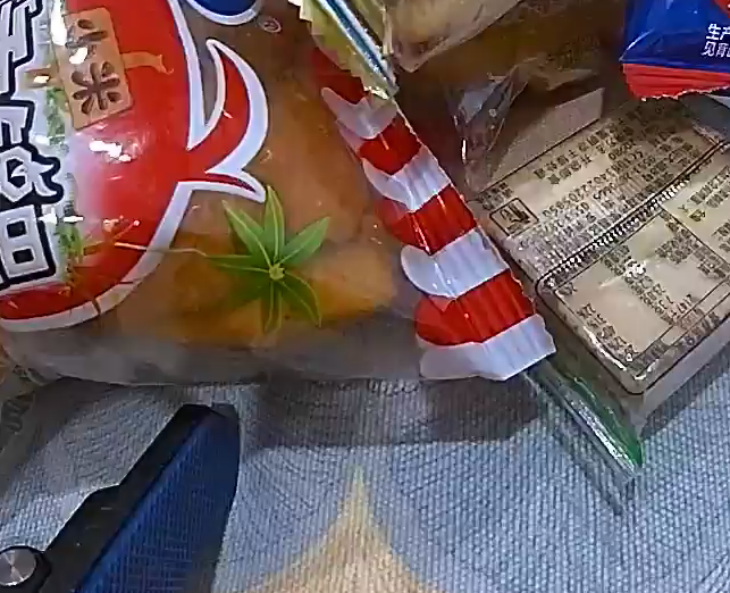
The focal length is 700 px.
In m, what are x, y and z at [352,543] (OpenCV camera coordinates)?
(-0.003, 0.038, 0.103)

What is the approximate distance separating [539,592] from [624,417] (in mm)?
31

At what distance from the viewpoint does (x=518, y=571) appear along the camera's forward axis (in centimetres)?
9.6

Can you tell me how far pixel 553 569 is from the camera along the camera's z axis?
95 millimetres

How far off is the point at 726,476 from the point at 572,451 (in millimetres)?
25

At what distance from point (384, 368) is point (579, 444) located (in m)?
0.033

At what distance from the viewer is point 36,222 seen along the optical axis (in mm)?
84

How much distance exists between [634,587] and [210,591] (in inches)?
2.53

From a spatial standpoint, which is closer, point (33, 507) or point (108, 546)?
point (108, 546)

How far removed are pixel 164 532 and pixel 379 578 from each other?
33 millimetres

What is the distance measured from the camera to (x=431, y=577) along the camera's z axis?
0.099 meters

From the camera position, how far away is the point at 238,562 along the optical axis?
10.5cm

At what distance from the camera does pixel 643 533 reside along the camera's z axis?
0.095 m

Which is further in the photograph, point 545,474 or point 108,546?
point 545,474

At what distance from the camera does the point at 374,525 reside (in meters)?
0.104

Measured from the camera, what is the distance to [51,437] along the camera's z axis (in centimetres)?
12.3

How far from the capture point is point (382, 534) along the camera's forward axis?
0.103 m

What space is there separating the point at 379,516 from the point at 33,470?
0.067 m

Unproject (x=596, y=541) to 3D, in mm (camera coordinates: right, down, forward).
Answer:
(33, 37, 96)

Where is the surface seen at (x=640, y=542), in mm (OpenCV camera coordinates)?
(39, 38, 94)
